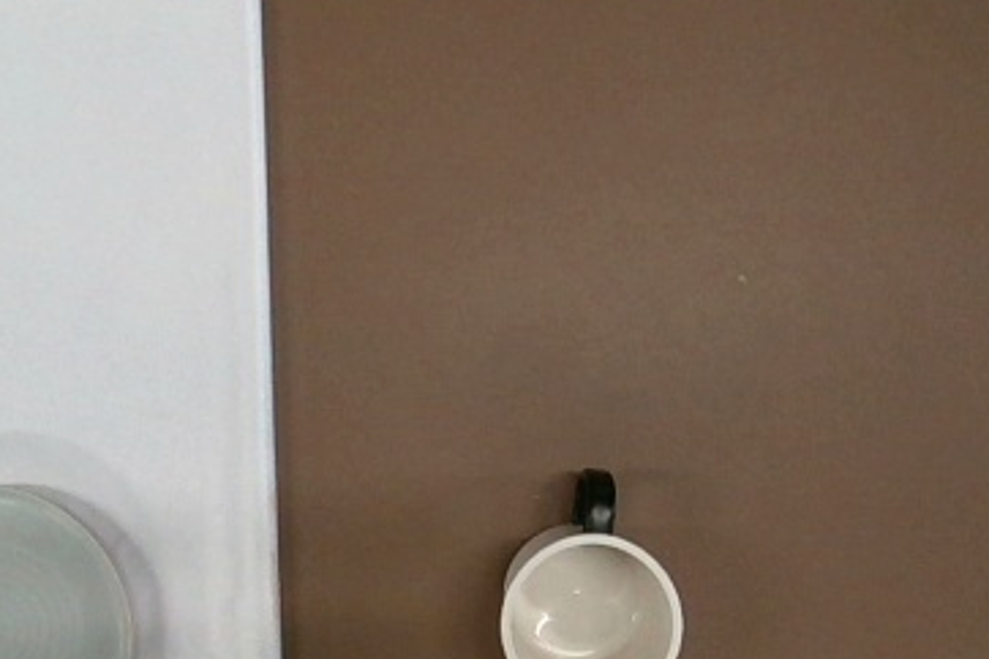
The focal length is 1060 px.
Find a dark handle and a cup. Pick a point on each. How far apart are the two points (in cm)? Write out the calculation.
Dark handle: pixel (595, 496), depth ≈ 60.5 cm
Cup: pixel (589, 605), depth ≈ 63.3 cm
Gap across the image ≈ 6.8 cm
Depth gap = 63.3 − 60.5 = 2.8 cm
Distance = √(gap across the image² + depth gap²) = √(6.8² + 2.8²) = 7.4 cm
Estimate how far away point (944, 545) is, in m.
0.630
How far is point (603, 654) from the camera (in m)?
0.628
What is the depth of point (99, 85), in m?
0.644
